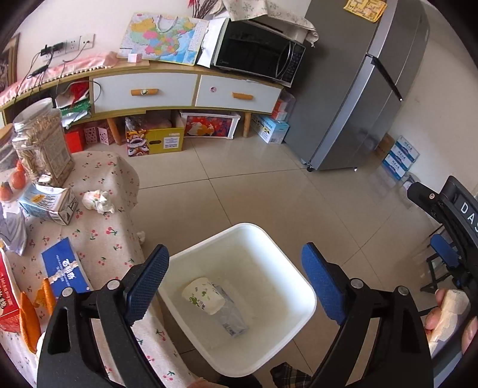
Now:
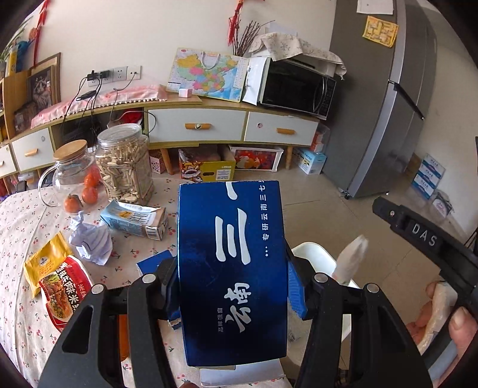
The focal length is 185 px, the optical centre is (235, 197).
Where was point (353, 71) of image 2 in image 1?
[327, 40]
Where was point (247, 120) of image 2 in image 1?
[199, 83]
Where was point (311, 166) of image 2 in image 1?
[271, 135]
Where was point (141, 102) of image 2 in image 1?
[87, 71]
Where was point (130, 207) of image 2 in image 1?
[44, 190]
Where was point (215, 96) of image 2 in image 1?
[167, 60]
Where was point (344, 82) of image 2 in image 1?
[316, 50]
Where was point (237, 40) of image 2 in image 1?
[198, 2]
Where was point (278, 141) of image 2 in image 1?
[233, 106]
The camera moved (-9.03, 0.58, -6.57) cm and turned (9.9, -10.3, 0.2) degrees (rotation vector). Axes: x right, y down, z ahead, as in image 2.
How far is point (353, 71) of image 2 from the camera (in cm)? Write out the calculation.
Same point in image 1: (327, 40)
Lens distortion: too large to triangulate
Depth ~ 78.5 cm
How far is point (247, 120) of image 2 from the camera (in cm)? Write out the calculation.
Same point in image 1: (199, 83)
Lens distortion: too large to triangulate
Depth ~ 87.8 cm
